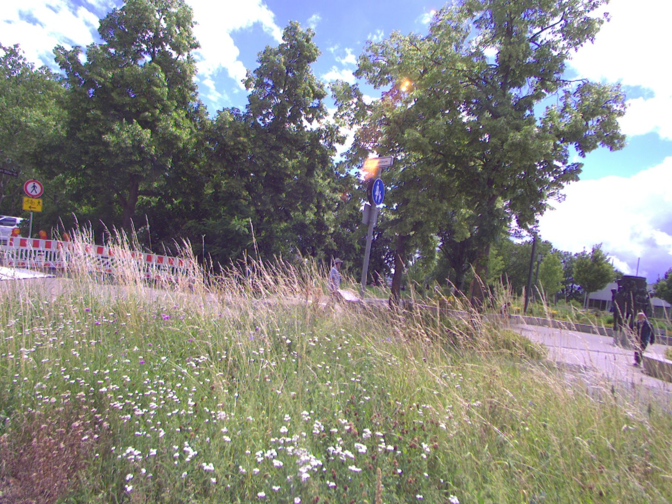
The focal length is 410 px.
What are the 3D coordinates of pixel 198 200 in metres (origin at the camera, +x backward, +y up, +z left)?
(-17.14, 2.09, 5.77)

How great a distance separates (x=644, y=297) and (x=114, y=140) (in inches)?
955

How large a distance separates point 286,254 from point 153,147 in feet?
29.5

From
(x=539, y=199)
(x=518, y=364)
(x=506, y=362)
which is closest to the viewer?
(x=518, y=364)

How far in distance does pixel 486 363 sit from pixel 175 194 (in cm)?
1639

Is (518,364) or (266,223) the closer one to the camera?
(518,364)

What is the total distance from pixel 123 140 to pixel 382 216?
123 feet

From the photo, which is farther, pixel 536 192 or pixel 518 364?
pixel 536 192

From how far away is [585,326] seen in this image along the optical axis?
26.7 metres

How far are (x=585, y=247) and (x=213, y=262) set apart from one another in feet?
96.2

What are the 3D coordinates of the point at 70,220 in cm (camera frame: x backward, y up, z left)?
(-1875, 143, 1247)

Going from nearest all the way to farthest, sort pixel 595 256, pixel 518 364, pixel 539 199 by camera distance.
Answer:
pixel 518 364 < pixel 539 199 < pixel 595 256

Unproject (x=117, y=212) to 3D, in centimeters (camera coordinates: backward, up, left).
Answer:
(-2114, 198, 1147)

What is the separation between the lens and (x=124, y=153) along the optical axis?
47.0ft

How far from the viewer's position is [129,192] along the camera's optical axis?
2093 cm

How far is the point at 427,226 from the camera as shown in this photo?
1398 cm

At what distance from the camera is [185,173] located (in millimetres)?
17007

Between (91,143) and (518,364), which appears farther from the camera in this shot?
(91,143)

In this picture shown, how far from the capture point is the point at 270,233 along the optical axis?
66.8ft

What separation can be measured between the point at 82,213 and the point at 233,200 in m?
9.62

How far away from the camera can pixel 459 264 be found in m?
28.6

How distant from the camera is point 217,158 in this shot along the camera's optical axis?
54.7ft

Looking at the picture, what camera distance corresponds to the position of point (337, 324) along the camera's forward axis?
5.73m
